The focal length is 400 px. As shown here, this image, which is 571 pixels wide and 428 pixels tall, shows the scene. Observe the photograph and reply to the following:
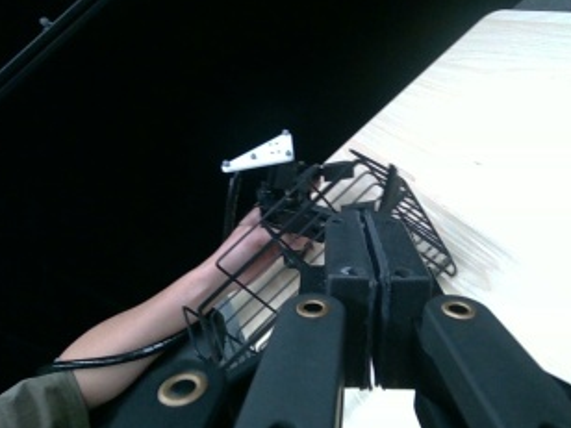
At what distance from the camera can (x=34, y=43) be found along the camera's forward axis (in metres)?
0.926

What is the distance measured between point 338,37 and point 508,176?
34.81 inches

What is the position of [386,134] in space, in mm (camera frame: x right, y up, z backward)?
(149, 117, -583)

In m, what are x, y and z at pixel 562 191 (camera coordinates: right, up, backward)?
(0.263, 0.021, -0.359)

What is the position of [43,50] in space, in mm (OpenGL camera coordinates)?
(-539, 366, -945)

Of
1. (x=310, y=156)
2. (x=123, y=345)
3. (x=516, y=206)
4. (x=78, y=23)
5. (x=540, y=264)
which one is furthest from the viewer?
(x=310, y=156)

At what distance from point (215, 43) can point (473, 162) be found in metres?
0.811

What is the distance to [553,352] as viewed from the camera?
0.937 feet

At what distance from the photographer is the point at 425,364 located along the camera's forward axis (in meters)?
0.070

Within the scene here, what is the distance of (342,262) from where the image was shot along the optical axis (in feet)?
0.273

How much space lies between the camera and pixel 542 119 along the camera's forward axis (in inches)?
16.69

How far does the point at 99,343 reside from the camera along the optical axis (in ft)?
1.601

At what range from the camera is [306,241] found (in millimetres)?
477

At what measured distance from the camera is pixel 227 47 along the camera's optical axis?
3.489ft

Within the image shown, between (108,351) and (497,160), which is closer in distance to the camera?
(497,160)

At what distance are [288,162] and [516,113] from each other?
0.278m

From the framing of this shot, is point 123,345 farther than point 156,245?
No

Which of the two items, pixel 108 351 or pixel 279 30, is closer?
pixel 108 351

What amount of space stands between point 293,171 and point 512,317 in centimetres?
25.1

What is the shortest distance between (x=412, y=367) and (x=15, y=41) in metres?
1.125

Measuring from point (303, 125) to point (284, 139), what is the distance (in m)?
0.828

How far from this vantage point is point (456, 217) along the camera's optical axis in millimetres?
416

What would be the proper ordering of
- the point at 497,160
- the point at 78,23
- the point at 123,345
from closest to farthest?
the point at 497,160, the point at 123,345, the point at 78,23
